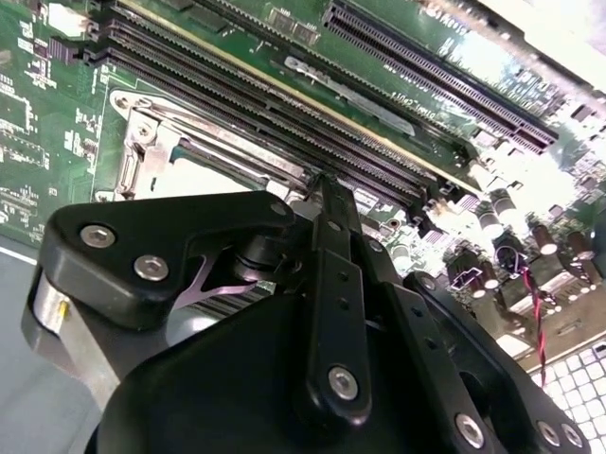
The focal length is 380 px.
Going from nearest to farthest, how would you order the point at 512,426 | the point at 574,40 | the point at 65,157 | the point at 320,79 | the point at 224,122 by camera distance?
1. the point at 574,40
2. the point at 512,426
3. the point at 320,79
4. the point at 224,122
5. the point at 65,157

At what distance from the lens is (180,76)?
14.1cm

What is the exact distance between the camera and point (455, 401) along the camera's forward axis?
7.2 centimetres

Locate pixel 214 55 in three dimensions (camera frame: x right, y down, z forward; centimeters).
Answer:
(-3.1, -5.9, 13.1)

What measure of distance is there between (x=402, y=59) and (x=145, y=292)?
102 millimetres

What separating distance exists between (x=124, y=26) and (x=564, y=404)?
22.2cm

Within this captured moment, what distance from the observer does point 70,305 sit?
0.072 m

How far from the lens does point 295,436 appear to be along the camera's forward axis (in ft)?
0.198

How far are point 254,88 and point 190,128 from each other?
32 millimetres

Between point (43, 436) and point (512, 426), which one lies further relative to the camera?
point (43, 436)

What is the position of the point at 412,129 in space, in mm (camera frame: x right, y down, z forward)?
(38, -32, 127)

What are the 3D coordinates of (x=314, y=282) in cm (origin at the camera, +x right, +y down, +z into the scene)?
(0.3, 1.4, 8.8)

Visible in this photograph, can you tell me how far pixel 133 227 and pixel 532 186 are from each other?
0.493 feet

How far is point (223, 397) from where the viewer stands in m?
0.061

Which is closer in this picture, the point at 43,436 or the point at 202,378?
the point at 202,378

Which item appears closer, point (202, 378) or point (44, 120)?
point (202, 378)

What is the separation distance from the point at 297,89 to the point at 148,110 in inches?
2.86

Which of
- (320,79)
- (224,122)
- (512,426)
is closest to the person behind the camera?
(512,426)

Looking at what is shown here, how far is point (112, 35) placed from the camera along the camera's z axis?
13.0 cm

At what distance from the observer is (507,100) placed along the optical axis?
0.129 meters

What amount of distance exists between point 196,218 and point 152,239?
15 millimetres

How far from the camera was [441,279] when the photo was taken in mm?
191

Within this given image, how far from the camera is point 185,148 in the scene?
0.156 metres
